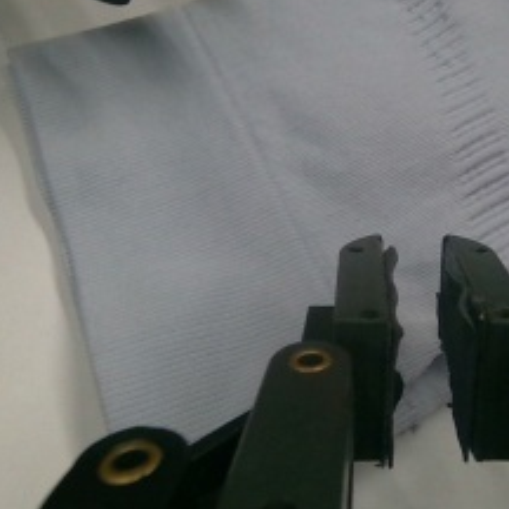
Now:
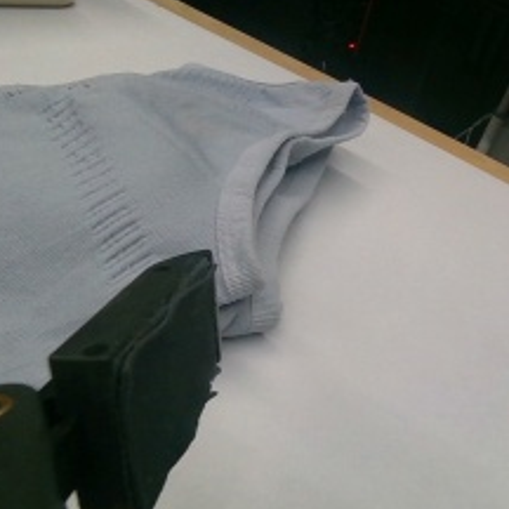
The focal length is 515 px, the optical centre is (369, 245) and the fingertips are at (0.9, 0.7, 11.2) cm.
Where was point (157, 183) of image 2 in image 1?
out of view
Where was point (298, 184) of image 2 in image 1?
out of view
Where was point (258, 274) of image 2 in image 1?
out of view
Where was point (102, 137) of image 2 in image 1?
[469, 37]
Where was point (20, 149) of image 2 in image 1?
[382, 42]
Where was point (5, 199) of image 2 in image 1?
[369, 102]
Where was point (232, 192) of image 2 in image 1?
out of view
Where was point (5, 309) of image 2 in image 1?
[358, 232]
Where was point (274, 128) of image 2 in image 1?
out of view
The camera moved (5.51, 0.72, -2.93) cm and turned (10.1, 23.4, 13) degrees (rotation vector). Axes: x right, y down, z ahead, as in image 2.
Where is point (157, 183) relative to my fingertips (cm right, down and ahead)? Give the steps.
In image 1: out of view, so can't triangulate
Estimated depth: about 19.4 cm
Right of the camera = (x - centre x) * depth / focal length = (157 - 369) * 19.4 / 515 = -8.0 cm
Down from the camera = (y - centre y) * depth / focal length = (183 - 245) * 19.4 / 515 = -2.3 cm
Offset = (right, down, depth) - fingertips = (-8.0, -2.3, 19.4) - (0.9, 0.7, 11.2) = (-8.9, -3.0, 8.2) cm
Would closing now pinch that exact spot? no
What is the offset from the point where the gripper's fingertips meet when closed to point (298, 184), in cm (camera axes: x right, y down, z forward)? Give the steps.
In image 1: out of view, so can't triangulate
Estimated depth: about 27.3 cm
Right of the camera = (x - centre x) * depth / focal length = (298 - 369) * 27.3 / 515 = -3.8 cm
Down from the camera = (y - centre y) * depth / focal length = (184 - 245) * 27.3 / 515 = -3.2 cm
Offset = (right, down, depth) - fingertips = (-3.8, -3.2, 27.3) - (0.9, 0.7, 11.2) = (-4.7, -3.9, 16.1) cm
Would closing now pinch that exact spot? no
